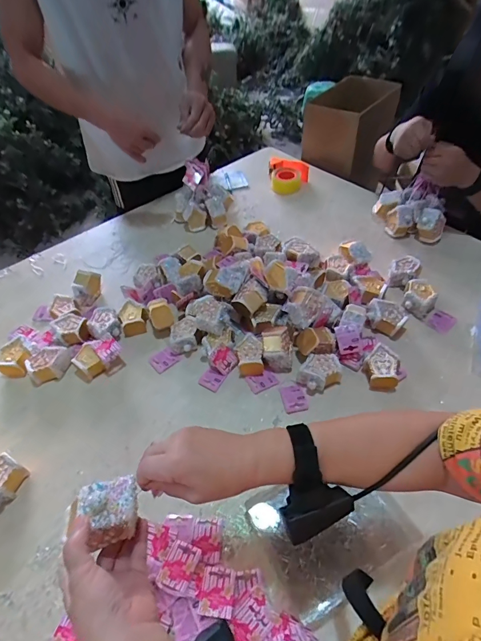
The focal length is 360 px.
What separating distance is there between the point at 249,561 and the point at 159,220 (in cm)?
98.1

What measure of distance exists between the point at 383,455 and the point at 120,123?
89.9cm

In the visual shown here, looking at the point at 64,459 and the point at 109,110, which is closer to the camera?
the point at 64,459

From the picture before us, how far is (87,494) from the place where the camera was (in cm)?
36.8

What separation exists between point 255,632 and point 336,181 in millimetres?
1184

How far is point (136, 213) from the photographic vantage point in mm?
1165

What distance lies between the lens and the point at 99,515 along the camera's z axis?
35.4 cm

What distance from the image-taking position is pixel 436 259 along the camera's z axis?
3.109 feet

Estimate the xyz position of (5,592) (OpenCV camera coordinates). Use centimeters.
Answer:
(-35.1, 40.6, 53.9)

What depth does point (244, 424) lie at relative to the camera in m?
0.691

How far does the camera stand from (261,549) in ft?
1.824

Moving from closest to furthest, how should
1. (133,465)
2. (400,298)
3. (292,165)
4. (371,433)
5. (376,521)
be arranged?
(371,433) → (376,521) → (133,465) → (400,298) → (292,165)

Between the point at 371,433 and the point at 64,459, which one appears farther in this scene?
the point at 64,459

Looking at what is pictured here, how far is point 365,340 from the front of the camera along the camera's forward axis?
0.811 m

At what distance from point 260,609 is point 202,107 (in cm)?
106.5

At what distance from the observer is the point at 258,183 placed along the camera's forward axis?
1.244 metres

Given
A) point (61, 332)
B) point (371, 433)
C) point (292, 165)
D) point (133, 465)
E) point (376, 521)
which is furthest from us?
point (292, 165)

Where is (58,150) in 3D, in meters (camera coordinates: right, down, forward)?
(-1.169, -1.092, 2.324)

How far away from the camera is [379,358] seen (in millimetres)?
720

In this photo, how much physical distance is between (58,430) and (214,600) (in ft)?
1.348

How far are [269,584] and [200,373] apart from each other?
388mm

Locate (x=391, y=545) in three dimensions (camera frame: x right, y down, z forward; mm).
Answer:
(229, 342, 549)
